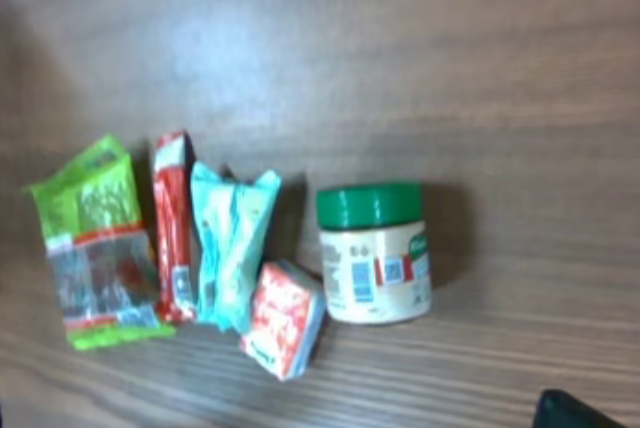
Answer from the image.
(1) At what distance from the camera does the red packet at [178, 299] appear?
Solution: 46.8 centimeters
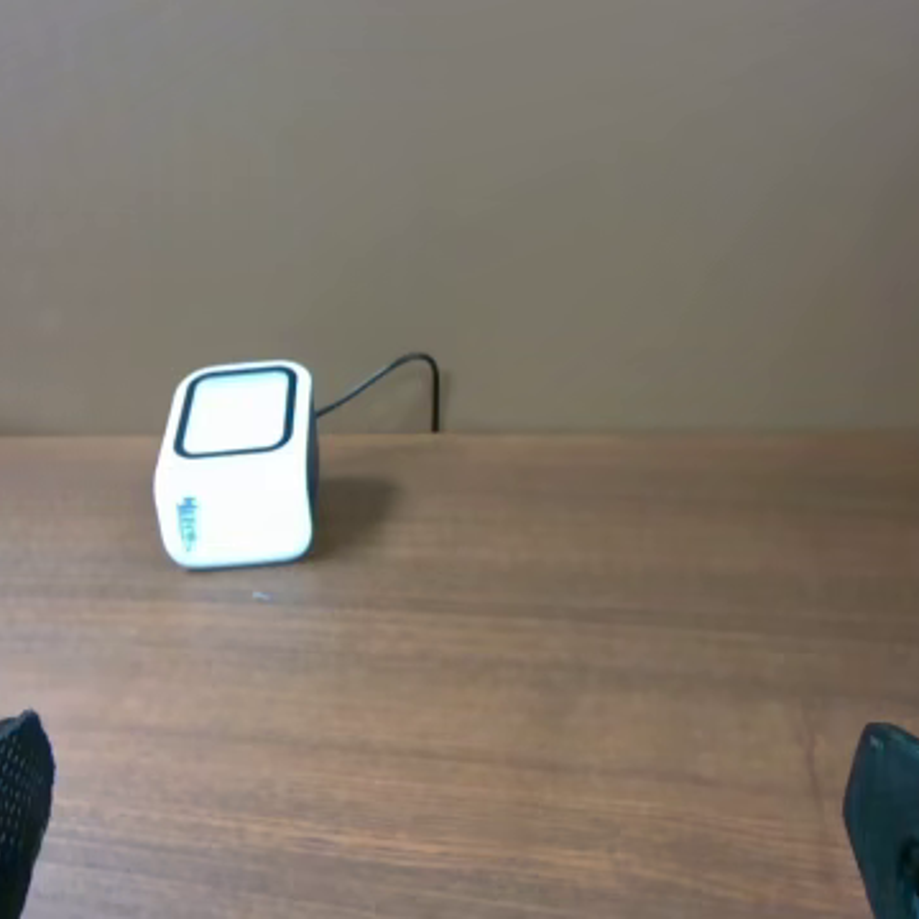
(2) At what distance from the camera does the white rounded-square barcode scanner at [238, 463] appear?
Solution: 48.3 centimeters
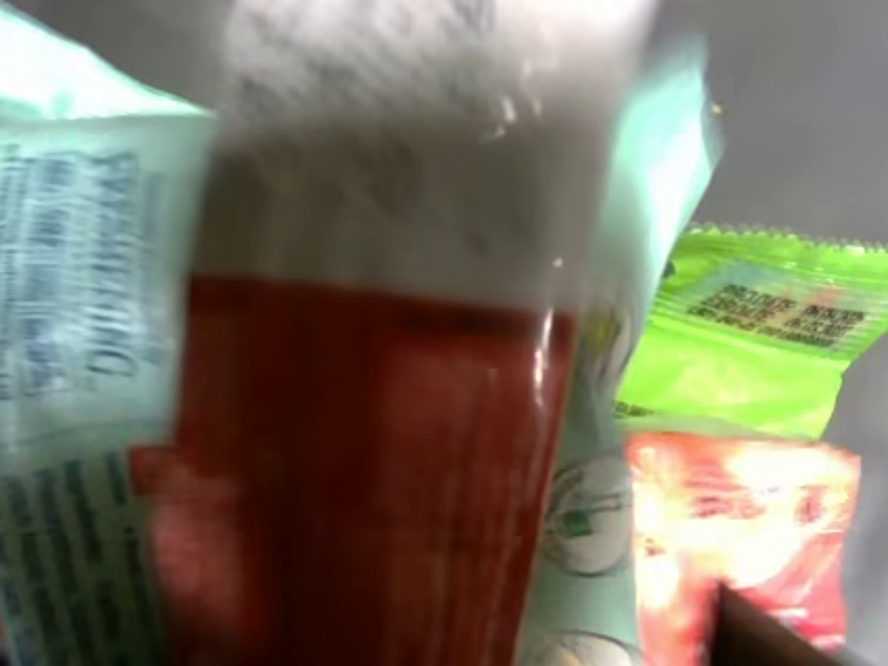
(3) At what distance from the camera does the red packet at [742, 501] appear?
Solution: 8.7 centimeters
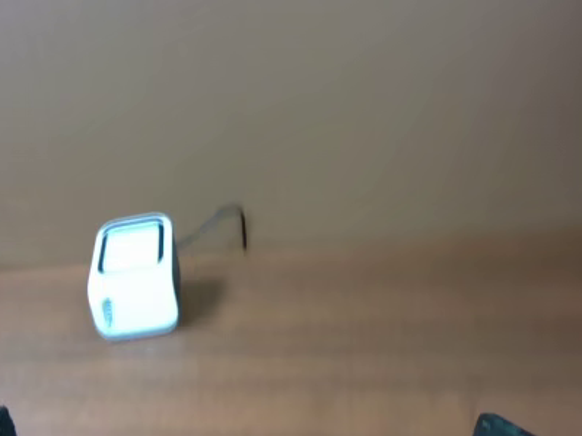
(4) At what distance from the camera does the white rounded-square barcode scanner at [134, 283] appear?
Solution: 48.2 centimeters
